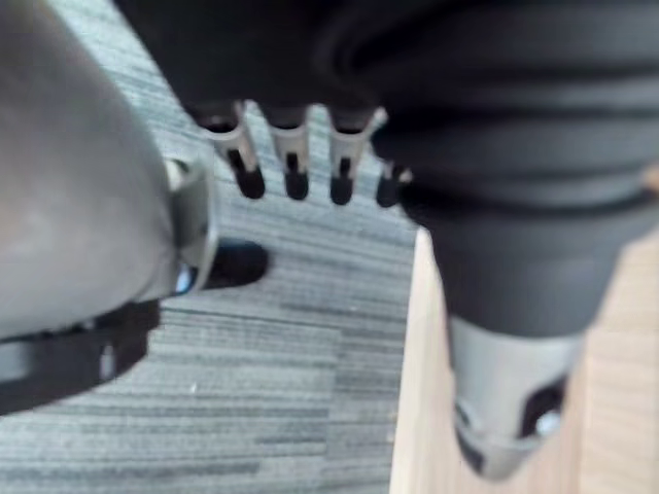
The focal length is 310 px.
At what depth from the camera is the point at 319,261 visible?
460 mm

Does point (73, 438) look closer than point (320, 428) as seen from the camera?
Yes

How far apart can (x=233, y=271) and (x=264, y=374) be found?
0.146 metres

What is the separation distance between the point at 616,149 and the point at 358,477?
546 millimetres

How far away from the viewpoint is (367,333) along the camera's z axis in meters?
0.481

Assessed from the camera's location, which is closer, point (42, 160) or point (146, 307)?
point (42, 160)

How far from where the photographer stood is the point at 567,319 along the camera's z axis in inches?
1.81

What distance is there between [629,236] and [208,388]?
43.9 cm

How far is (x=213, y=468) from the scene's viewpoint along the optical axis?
0.386m

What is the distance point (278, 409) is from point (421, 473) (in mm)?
225

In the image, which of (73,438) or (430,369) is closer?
(73,438)

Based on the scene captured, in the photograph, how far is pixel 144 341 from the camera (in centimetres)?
13.5

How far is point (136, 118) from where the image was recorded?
0.102 meters

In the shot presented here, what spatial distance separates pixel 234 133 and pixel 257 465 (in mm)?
440

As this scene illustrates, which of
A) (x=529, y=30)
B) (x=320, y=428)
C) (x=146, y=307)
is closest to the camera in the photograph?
(x=529, y=30)

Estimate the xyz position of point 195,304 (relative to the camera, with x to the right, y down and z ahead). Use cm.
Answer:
(-18.0, 6.3, 39.3)

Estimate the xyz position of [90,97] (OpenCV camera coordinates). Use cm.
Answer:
(-6.0, -3.8, 7.5)

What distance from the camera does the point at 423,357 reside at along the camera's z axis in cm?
46.5

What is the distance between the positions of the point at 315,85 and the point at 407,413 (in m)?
0.507

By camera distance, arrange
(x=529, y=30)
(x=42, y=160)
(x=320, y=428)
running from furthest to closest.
(x=320, y=428)
(x=42, y=160)
(x=529, y=30)

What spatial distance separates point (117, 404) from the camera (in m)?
0.354

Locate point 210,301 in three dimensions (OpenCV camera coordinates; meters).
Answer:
(-0.164, 0.060, 0.400)

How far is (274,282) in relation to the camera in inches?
17.01
